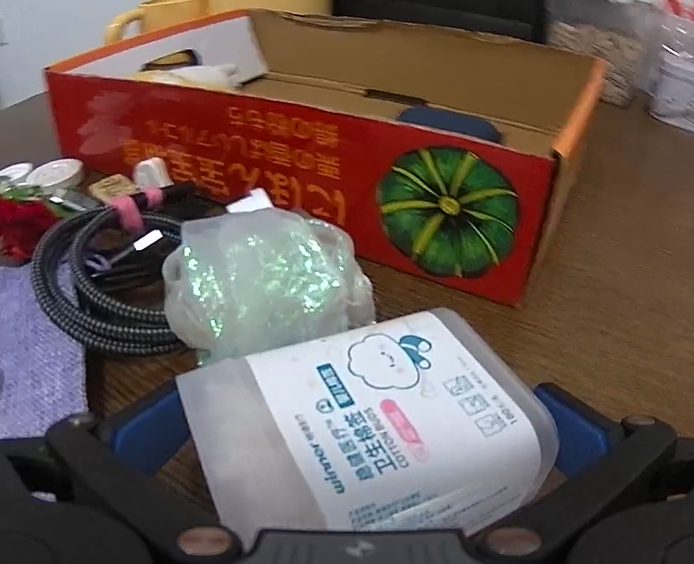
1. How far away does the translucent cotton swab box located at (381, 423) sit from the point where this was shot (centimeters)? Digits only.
10.3
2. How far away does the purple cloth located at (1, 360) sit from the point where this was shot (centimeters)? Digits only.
17.7
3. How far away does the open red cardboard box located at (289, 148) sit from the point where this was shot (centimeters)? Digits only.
22.6
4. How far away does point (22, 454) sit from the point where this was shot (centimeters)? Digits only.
7.5
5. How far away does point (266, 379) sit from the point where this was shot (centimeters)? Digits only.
11.0
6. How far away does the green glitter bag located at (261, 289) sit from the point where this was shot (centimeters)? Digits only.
14.9
